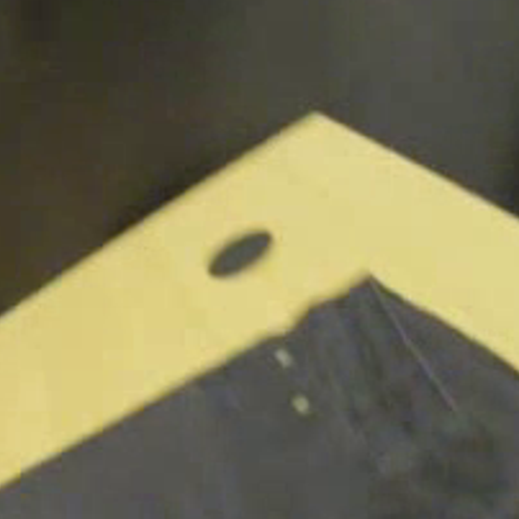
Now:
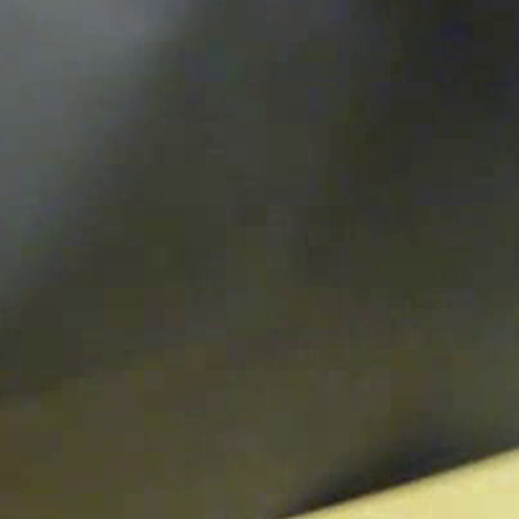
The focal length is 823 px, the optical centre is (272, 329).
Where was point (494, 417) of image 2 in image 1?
[226, 111]
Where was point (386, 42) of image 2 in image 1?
out of view
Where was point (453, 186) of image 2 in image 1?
out of view
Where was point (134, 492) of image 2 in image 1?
out of view
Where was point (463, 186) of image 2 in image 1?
out of view
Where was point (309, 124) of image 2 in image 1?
out of view
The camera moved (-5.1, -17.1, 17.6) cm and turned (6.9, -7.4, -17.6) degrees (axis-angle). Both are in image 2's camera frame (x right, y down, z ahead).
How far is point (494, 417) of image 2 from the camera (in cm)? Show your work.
Same point in image 1: (226, 111)
Lens distortion: too large to triangulate
Estimated depth ≈ 52.2 cm
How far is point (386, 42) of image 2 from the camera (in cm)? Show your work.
Same point in image 1: out of view, so can't triangulate
Estimated depth ≈ 36.3 cm
